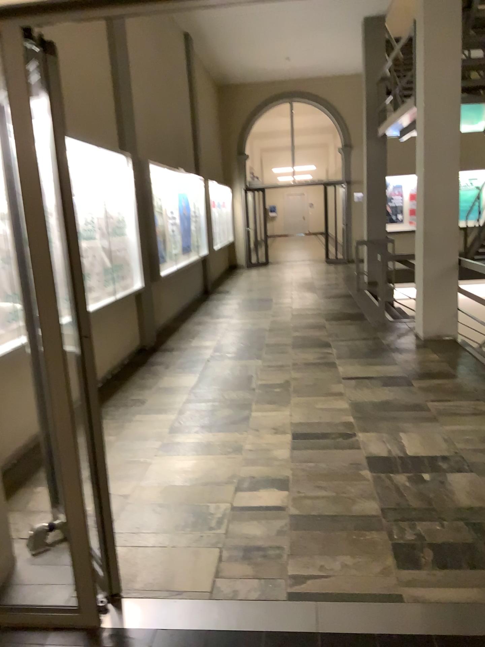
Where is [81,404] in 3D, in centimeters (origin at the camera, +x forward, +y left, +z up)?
(201, 60, -33)

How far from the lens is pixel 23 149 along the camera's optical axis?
1727mm

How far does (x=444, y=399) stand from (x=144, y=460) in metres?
2.26

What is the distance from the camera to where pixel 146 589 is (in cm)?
217

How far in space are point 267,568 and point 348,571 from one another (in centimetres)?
33

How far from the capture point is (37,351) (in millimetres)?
1824

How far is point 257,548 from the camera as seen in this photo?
2404 millimetres

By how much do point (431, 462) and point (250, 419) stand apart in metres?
1.31

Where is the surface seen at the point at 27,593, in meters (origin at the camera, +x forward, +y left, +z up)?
(2.18, 0.87, -1.13)

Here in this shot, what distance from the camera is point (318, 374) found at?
476 centimetres

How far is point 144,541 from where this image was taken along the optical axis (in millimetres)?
2486

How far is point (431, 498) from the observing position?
8.91 feet

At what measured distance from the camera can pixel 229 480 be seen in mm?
3039

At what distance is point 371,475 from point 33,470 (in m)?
1.82

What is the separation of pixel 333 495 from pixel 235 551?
0.66 m

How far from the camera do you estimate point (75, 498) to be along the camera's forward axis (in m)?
1.95

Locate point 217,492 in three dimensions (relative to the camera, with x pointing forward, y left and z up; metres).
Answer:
(2.90, 0.13, -0.95)
